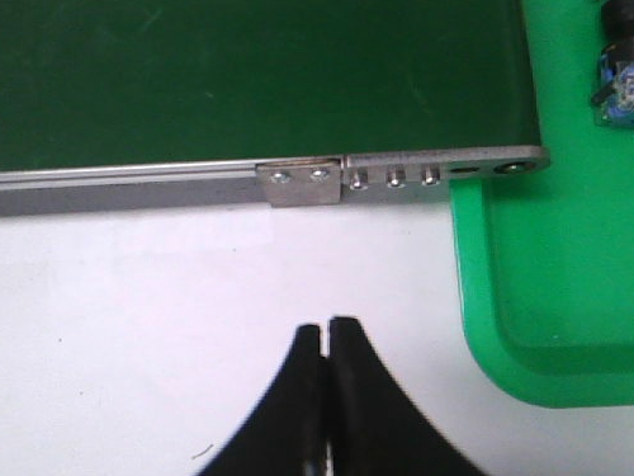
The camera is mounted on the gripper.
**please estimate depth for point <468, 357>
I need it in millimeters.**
290 millimeters from the camera.

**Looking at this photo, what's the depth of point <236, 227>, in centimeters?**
Estimated at 30.2 centimeters.

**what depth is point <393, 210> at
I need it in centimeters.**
The depth is 30.2 centimeters.

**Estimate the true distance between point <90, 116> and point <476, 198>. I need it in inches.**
Just about 6.4 inches.

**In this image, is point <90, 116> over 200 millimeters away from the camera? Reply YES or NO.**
YES.

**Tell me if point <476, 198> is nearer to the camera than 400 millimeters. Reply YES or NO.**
YES.

